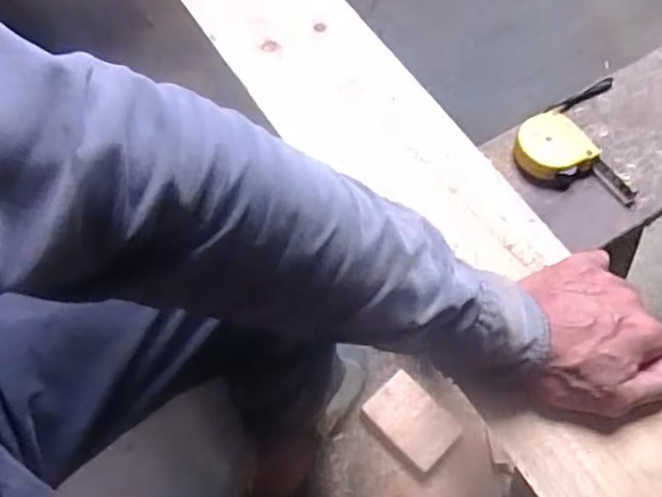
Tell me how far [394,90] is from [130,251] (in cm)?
34.5

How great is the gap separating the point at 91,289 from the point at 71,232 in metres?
0.052

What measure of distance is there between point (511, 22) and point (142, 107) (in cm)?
123.1

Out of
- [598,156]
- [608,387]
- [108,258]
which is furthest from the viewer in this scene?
[598,156]

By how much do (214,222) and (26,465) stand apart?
0.930 feet

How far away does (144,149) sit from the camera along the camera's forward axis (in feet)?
0.874

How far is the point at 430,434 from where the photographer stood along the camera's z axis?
0.876 metres

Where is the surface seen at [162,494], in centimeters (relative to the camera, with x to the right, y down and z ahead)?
(-22.9, 33.2, 88.5)

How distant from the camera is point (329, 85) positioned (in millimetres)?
583

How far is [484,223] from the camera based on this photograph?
49.8cm

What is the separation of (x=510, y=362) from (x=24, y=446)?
1.094ft

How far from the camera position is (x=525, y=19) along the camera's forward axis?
4.405 ft

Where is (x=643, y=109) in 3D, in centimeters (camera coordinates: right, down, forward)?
(27.5, -12.2, 57.6)

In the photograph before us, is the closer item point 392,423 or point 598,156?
point 598,156

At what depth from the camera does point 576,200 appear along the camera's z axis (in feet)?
1.764

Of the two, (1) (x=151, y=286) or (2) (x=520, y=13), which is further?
(2) (x=520, y=13)

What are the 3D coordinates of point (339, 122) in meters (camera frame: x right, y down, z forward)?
(0.007, -0.110, 0.572)

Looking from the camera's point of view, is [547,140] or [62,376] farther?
[547,140]

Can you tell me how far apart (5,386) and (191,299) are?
0.680ft

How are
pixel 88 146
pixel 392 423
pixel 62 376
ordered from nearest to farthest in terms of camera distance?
1. pixel 88 146
2. pixel 62 376
3. pixel 392 423

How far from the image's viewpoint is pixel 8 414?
447 millimetres

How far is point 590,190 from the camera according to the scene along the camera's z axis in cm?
54.2

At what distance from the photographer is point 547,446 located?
16.54 inches
